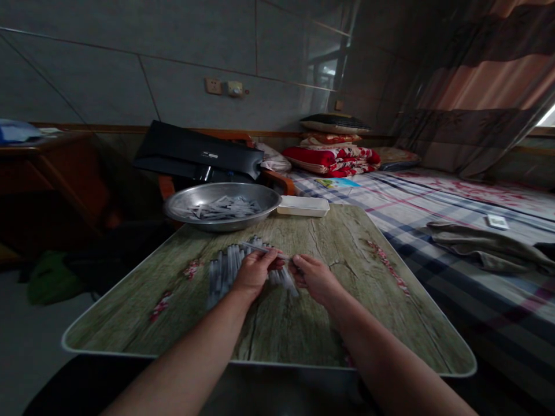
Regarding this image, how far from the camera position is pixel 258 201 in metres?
0.745

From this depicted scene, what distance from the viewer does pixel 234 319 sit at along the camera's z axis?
0.970 ft

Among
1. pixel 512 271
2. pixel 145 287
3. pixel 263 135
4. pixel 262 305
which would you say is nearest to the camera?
pixel 262 305

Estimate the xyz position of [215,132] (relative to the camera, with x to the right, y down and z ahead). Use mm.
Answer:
(-404, -669, 1200)

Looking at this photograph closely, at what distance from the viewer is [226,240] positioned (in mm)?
546

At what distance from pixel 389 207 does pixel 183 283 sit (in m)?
0.907

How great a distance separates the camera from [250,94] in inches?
46.24

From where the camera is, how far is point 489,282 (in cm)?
46.5

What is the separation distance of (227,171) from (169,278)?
2.793ft

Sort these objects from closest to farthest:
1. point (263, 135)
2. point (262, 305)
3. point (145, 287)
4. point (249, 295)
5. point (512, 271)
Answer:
point (249, 295) < point (262, 305) < point (145, 287) < point (512, 271) < point (263, 135)

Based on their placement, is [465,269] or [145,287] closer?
[145,287]

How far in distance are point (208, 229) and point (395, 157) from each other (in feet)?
6.072

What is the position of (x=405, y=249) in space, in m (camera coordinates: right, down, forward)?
(0.450, 0.192, 0.605)

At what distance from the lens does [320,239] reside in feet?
1.861

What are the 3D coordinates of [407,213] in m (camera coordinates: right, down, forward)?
(0.604, 0.036, 0.794)

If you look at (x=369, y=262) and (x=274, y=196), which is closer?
(x=369, y=262)

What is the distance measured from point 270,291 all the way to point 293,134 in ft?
5.259

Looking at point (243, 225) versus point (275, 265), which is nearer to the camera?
point (275, 265)

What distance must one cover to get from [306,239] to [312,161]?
88.9 cm

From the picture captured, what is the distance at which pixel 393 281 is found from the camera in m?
0.421

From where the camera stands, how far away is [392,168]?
63.09 inches

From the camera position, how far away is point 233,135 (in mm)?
1255

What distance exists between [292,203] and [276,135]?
1027mm
